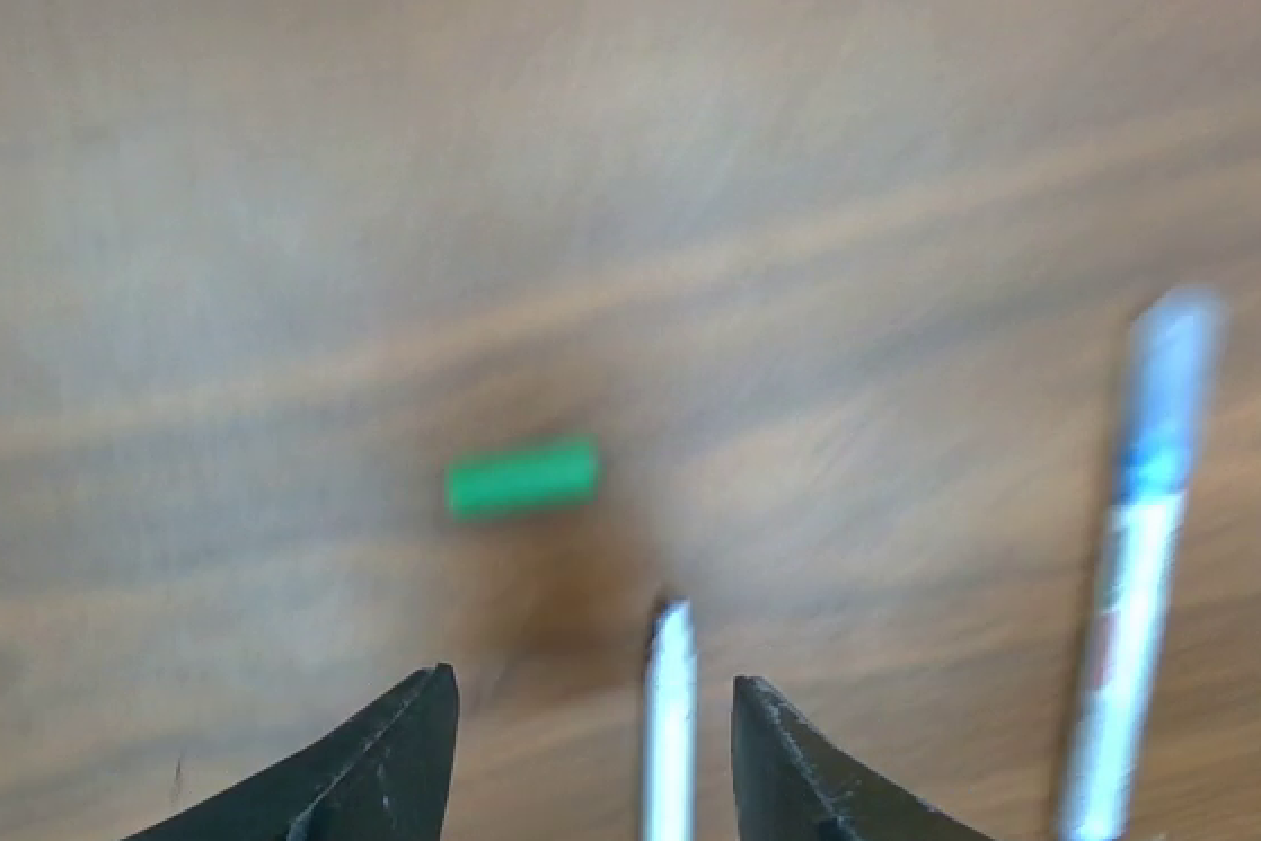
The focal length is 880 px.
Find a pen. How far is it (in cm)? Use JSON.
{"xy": [666, 824], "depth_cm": 20.8}
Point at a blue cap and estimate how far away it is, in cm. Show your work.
Pixel: (1178, 337)
Endpoints: (1162, 492), (1184, 288)
Size in the image = sqrt((1184 - 1162)^2 + (492 - 288)^2) = 205 px
True size: about 4.6 cm
Distance from the camera = focal length * true size / size in the image = 880 * 4.6 / 205 = 19.7 cm
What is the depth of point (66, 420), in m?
0.176
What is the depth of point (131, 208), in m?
0.169
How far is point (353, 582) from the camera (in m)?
0.191
